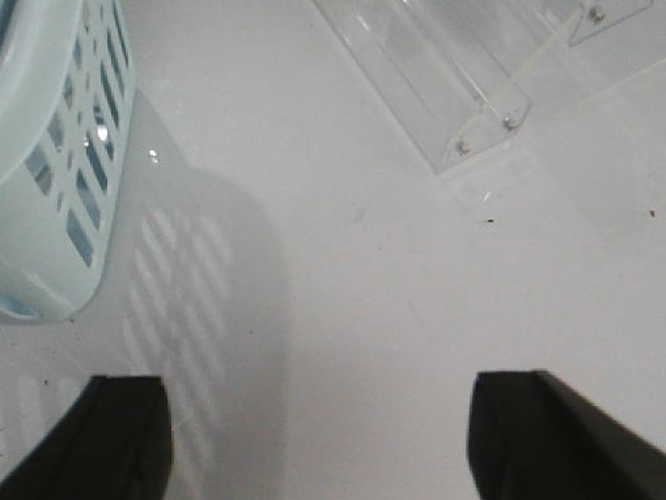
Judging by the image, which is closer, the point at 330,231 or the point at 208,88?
the point at 330,231

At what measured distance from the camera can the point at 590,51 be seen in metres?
0.404

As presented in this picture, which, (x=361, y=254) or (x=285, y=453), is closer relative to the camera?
(x=285, y=453)

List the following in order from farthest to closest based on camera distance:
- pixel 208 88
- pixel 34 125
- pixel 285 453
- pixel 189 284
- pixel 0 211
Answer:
pixel 208 88 > pixel 189 284 > pixel 285 453 > pixel 0 211 > pixel 34 125

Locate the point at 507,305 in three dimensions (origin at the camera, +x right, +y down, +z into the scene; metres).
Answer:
(0.089, 0.029, 0.336)

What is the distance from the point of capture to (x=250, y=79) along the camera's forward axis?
386mm

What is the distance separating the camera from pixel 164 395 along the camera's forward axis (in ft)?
0.352

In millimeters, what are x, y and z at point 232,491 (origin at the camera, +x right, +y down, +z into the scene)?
(-46, 110, 295)

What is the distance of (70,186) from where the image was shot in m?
0.256

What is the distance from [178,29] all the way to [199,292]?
17.5 centimetres

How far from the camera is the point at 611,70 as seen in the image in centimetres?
39.8

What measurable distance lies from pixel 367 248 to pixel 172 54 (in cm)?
17.2

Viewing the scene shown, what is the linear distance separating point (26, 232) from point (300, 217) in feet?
0.515

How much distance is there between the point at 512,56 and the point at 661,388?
0.676 ft

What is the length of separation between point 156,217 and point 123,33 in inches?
3.79

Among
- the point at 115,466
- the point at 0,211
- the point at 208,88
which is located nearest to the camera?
the point at 115,466

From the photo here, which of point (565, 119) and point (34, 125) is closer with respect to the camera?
point (34, 125)

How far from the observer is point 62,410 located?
0.305 m

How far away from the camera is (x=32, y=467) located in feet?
0.277

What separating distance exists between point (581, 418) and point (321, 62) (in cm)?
33.3

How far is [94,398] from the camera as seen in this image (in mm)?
101

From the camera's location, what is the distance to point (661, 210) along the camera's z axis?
361 millimetres

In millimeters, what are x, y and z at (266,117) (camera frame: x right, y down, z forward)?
(-39, -78, 376)
